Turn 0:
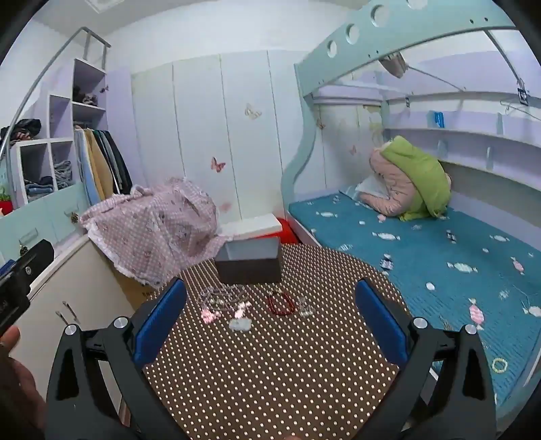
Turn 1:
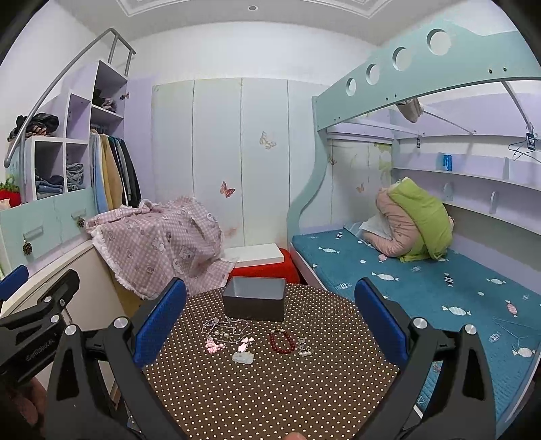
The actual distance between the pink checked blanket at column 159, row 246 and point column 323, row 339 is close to 847 mm.
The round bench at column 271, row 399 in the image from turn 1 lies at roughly 247 mm from the camera.
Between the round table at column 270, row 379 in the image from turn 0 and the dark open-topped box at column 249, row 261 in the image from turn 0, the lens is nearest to the round table.
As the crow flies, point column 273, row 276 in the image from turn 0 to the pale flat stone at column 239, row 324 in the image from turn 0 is 138 mm.
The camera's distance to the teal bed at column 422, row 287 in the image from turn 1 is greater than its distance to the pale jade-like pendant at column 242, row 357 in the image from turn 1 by 553 mm.
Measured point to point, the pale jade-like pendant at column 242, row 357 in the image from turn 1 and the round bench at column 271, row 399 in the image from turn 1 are 108 mm apart.
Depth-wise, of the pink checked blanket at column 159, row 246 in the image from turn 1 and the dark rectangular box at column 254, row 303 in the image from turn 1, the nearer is the dark rectangular box.
